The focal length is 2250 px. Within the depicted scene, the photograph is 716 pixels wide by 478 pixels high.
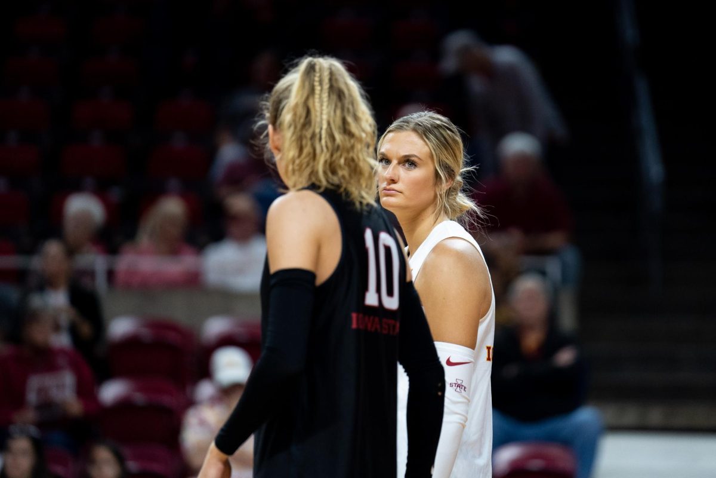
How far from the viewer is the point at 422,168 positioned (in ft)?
17.0

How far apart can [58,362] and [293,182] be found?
903cm

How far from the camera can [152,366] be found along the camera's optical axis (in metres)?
14.3

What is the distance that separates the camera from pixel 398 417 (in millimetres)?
5059

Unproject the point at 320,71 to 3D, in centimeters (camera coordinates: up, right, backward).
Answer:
(34, -7, -453)

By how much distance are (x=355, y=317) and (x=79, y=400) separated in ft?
29.3

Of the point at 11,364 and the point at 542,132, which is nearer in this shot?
the point at 11,364

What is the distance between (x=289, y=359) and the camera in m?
4.18

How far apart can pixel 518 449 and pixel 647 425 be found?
374 cm

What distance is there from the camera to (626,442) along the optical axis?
1437cm

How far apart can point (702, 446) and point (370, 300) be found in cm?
987

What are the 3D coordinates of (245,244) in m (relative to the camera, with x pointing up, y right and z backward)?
(-0.03, -0.77, -15.41)

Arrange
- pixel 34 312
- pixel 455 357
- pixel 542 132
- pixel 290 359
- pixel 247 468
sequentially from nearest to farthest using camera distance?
pixel 290 359 < pixel 455 357 < pixel 247 468 < pixel 34 312 < pixel 542 132

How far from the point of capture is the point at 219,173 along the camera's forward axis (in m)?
18.0

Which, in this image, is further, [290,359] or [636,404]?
[636,404]

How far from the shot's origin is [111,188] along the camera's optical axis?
19297 millimetres

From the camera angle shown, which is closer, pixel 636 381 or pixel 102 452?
pixel 102 452

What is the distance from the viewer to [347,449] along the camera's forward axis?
4324mm

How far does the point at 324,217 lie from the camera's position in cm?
441

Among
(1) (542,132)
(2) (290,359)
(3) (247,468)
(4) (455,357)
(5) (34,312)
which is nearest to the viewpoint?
(2) (290,359)

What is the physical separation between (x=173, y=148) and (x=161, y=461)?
7.55m

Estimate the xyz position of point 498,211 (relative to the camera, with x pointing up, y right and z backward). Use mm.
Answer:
(193, 979, -15695)

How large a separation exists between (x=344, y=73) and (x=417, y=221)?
0.88 m
